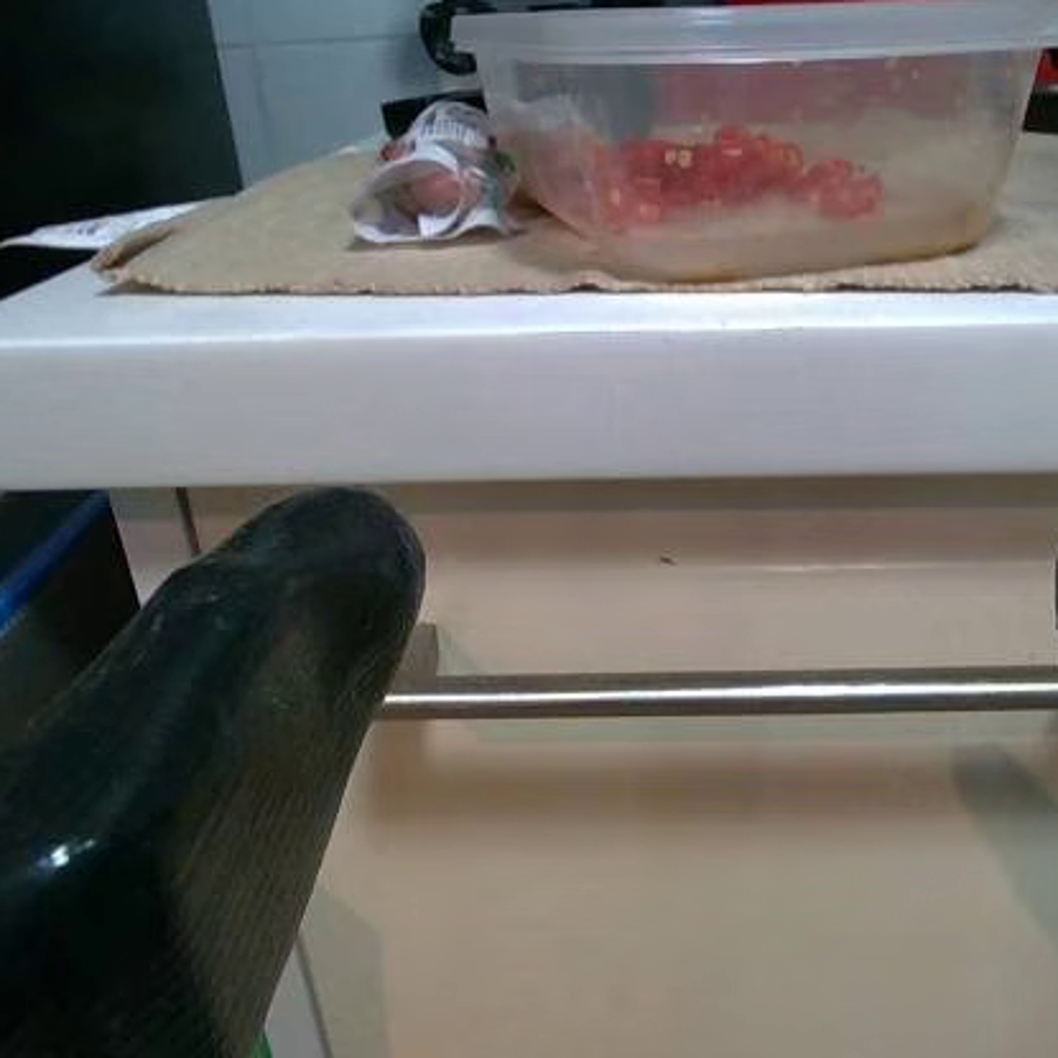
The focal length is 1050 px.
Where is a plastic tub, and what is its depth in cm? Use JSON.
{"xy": [768, 138], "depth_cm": 23.1}
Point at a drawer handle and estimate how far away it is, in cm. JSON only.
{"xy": [557, 694], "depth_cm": 25.5}
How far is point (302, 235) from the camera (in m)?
0.302
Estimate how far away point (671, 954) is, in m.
0.329
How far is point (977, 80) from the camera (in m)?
0.236
